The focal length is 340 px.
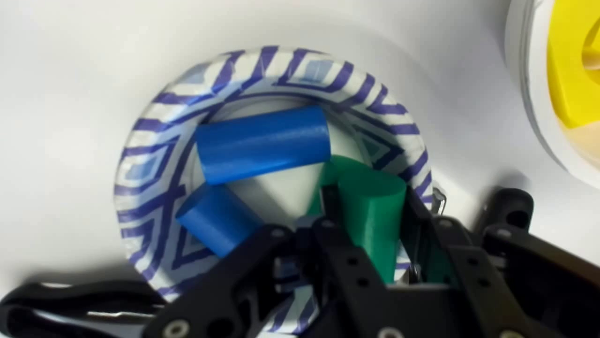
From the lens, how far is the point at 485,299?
0.268ft

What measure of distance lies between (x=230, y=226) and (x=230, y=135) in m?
0.048

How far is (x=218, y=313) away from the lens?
85 mm

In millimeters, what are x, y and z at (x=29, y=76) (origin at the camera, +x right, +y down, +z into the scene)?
(-134, -46, 169)

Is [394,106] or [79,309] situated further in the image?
[79,309]

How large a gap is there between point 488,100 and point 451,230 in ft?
0.352

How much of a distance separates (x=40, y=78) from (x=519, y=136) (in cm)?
26.1

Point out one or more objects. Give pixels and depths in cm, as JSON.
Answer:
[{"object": "blue-and-white patterned bowl", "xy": [136, 159], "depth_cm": 14.4}, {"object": "green cylinder", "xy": [374, 216], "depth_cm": 14.5}]

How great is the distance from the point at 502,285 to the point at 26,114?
0.714 feet

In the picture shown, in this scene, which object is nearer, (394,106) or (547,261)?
(547,261)

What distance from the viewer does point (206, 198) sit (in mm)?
173

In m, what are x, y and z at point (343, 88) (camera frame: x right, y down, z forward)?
(0.017, -0.034, 0.145)

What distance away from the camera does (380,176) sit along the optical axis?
0.528ft

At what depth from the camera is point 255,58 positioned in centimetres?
13.4

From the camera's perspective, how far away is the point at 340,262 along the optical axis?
97 mm

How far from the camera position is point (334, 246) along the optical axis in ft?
0.350

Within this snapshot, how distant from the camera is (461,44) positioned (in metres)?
0.182

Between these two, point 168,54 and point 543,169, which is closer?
point 168,54
